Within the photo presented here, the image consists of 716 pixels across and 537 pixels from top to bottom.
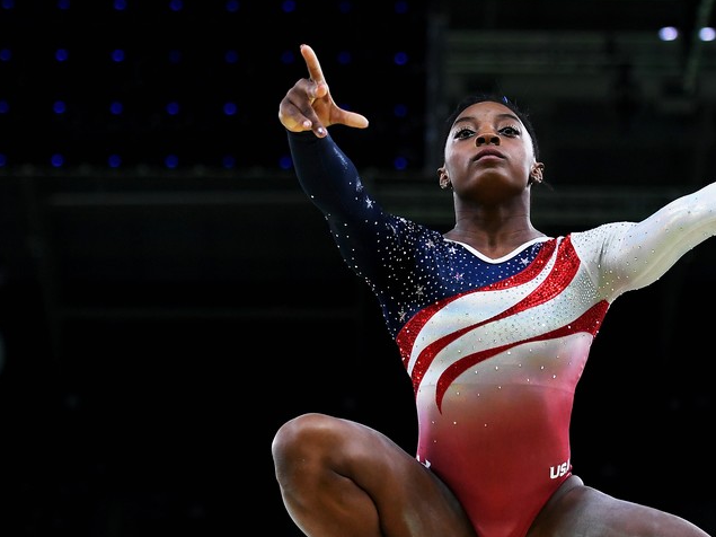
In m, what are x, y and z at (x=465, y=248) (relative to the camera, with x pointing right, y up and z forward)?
(0.26, 0.05, 7.14)

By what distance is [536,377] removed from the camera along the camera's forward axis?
6.78 meters

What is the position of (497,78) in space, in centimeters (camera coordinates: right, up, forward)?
(94, 128, 1989)

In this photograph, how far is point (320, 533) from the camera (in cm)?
641

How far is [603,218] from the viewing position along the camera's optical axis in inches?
780

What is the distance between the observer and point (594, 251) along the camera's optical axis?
7.05 m

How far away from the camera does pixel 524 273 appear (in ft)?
23.0

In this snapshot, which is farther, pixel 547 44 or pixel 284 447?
pixel 547 44

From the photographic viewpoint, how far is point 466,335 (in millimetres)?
6812

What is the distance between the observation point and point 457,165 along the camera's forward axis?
7366 millimetres

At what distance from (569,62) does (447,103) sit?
137 centimetres

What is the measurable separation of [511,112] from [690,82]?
1062 centimetres

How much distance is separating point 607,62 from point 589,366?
5057 mm

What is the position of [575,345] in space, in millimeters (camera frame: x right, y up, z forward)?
(510, -181, 6912)

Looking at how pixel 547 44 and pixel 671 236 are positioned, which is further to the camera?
pixel 547 44

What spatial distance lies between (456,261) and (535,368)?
403 mm

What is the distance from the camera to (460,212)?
7.44 m

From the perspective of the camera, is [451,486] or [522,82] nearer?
[451,486]

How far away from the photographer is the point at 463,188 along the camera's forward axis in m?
7.31

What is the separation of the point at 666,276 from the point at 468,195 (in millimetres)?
15594

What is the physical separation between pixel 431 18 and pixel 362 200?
8680 millimetres
